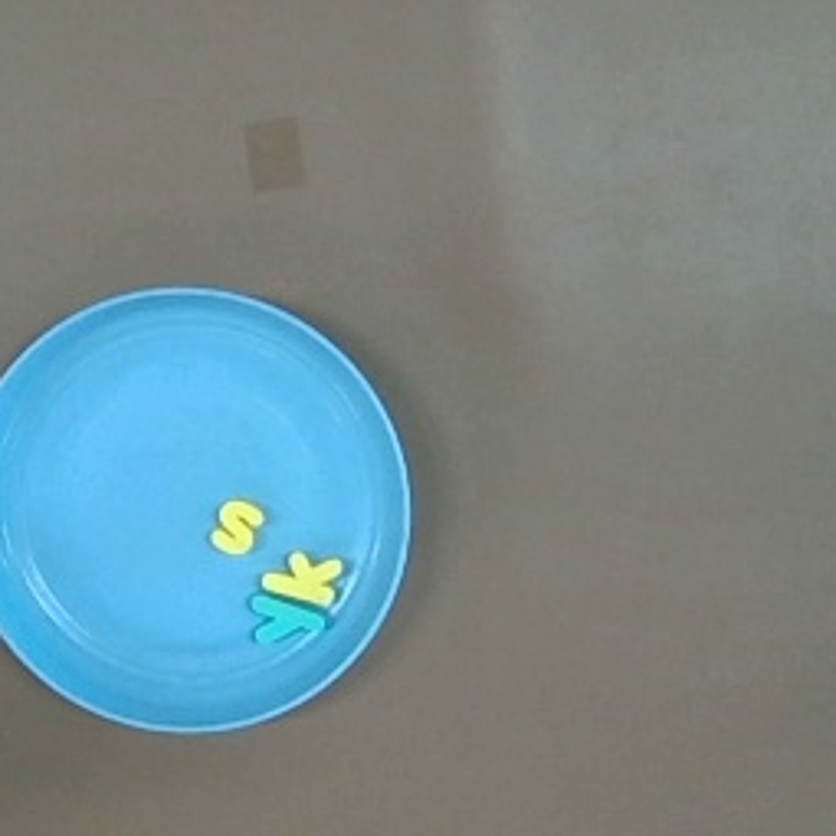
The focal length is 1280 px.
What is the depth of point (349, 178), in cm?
56.1
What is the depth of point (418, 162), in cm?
56.0
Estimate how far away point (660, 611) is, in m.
0.587
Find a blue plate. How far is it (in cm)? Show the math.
Position in the image: (172, 404)
Edges: (185, 290), (185, 732)
Size in pixels = 732 - 290 = 442 px
Physical size ≈ 19.7 cm
Depth = focal length × physical size / size in pixels = 1280 × 19.7 / 442 = 57.0 cm
